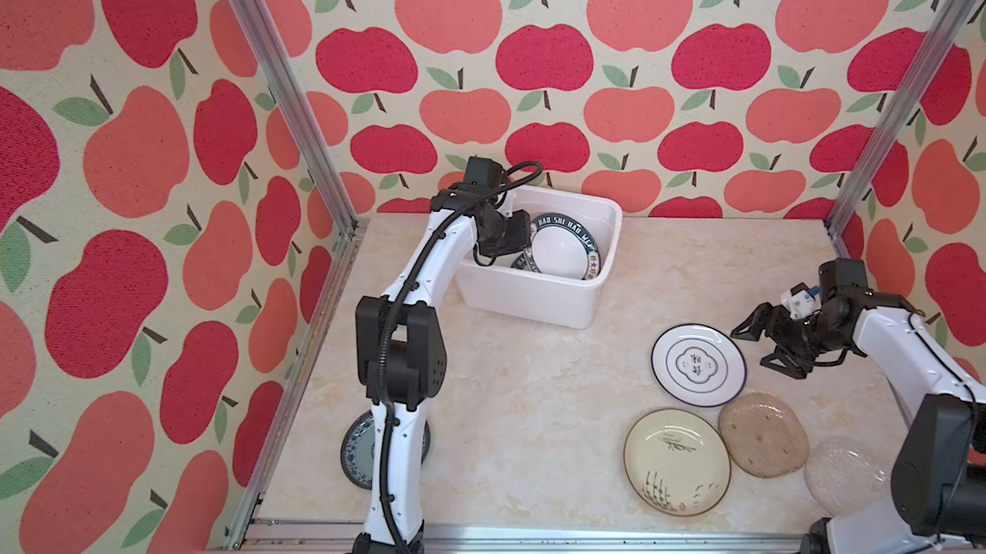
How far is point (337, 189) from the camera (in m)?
1.191
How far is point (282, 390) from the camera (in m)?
1.013
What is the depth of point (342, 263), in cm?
121.7
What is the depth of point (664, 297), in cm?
110.2
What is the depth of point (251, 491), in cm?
89.4
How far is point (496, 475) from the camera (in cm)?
85.4
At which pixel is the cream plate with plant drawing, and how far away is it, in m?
(676, 461), 0.859 m
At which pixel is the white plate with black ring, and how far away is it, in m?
(700, 365), 0.985 m
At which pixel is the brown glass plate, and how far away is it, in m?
(761, 433), 0.908 m
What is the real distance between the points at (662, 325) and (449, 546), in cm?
58.2
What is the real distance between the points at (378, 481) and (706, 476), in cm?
52.1
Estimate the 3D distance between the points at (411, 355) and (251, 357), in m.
0.475
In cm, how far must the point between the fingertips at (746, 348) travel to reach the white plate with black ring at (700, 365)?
11.9
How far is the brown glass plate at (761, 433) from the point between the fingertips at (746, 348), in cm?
15.8
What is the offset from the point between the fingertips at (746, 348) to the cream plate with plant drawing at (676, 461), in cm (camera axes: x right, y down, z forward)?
-12.9, 18.5, -3.1
